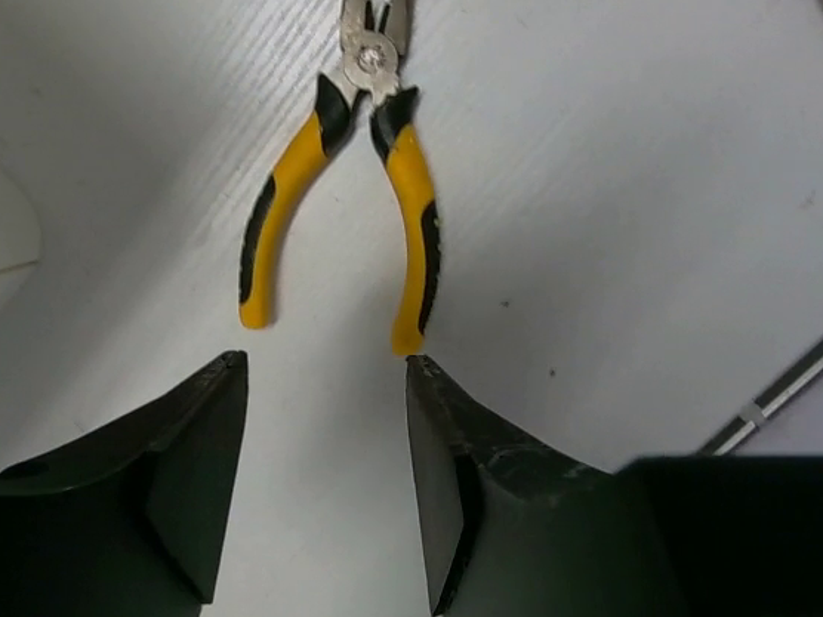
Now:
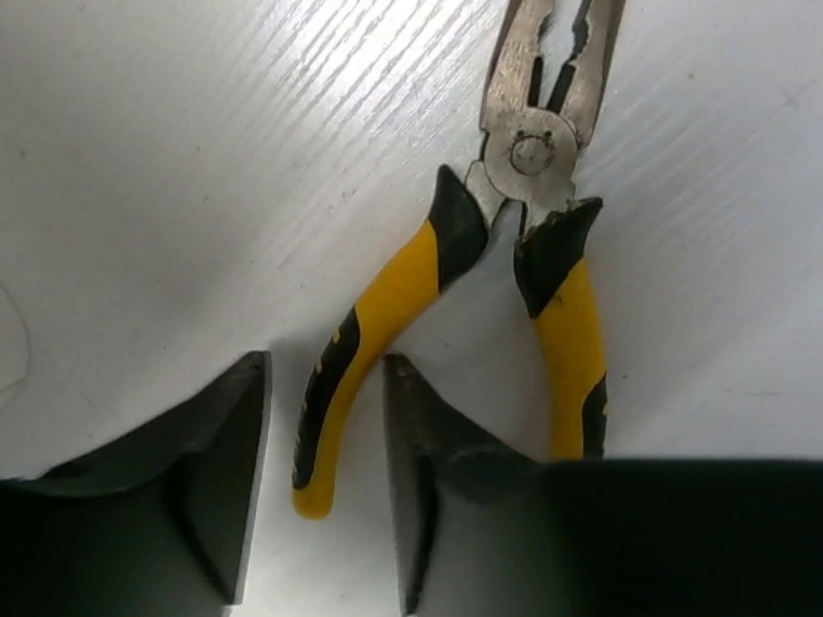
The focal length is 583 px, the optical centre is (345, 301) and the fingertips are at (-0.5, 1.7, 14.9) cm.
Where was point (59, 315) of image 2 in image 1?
[66, 209]
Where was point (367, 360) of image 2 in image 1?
[282, 204]
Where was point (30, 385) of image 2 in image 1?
[43, 268]
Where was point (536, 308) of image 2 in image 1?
[384, 156]
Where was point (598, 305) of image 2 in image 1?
[425, 154]
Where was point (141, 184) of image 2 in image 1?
[121, 105]
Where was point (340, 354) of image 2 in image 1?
[264, 202]
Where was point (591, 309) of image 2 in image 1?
[420, 155]
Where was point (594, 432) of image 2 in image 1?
[430, 233]
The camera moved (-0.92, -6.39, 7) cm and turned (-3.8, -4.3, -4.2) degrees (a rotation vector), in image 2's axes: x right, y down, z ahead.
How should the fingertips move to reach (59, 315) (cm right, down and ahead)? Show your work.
Same point in image 1: (66, 209)
Lens distortion: small
With the camera's turn undone = (66, 209) rotated by (3.8, 4.3, 4.2) degrees = (123, 154)
Disparity in y = 154 − 315 = -161 px
Pixels from centre = 154 − 301 = -147 px
Depth = (focal length × move down − pixels from centre × move ahead) / disparity = (583 × (-6.39) − (-147) × 7) / (-161) = (-3725.37 − (-1029)) / (-161) = -2696.37 / (-161) = 16.7 cm
Right of the camera = (x − centre x) × depth / focal length = (59 − 345) × 16.7 / 583 = -8.2 cm
Down from the camera = (y − centre y) × depth / focal length = (315 − 301) × 16.7 / 583 = 0.4 cm
Offset = (right, down, depth) − fingertips = (-8.2, 0.4, 16.7) − (-0.5, 1.7, 14.9) = (-7.7, -1.3, 1.8) cm
Between the fingers? no
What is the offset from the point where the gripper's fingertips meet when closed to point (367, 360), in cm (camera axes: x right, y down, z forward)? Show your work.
Same point in image 1: (282, 204)
Lens distortion: small
With the camera's turn undone = (282, 204) rotated by (3.8, 4.3, 4.2) degrees = (334, 162)
Disparity in y = 162 − 360 = -198 px
Pixels from centre = 162 − 301 = -139 px
Depth = (focal length × move down − pixels from centre × move ahead) / disparity = (583 × (-6.39) − (-139) × 7) / (-198) = (-3725.37 − (-973)) / (-198) = -2752.37 / (-198) = 13.9 cm
Right of the camera = (x − centre x) × depth / focal length = (367 − 345) × 13.9 / 583 = 0.5 cm
Down from the camera = (y − centre y) × depth / focal length = (360 − 301) × 13.9 / 583 = 1.4 cm
Offset = (right, down, depth) − fingertips = (0.5, 1.4, 13.9) − (-0.5, 1.7, 14.9) = (1.0, -0.3, -1.0) cm
Between the fingers? yes
